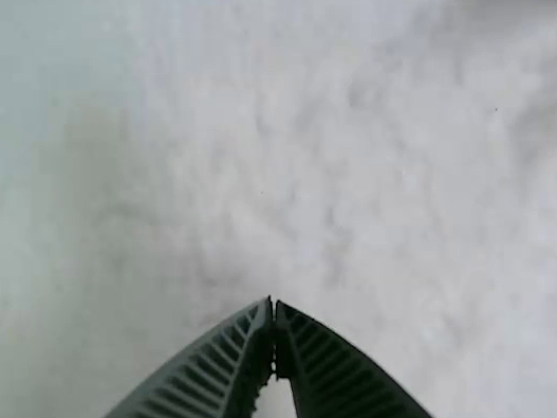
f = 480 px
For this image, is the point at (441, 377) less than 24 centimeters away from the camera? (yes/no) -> yes
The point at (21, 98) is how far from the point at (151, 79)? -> approximately 5.9 centimeters
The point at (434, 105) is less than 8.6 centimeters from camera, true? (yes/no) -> no
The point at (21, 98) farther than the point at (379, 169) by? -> approximately 4.6 centimeters
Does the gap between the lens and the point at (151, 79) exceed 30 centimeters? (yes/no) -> no
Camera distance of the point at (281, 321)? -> approximately 11.8 centimeters
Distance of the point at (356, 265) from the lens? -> approximately 15.4 centimeters
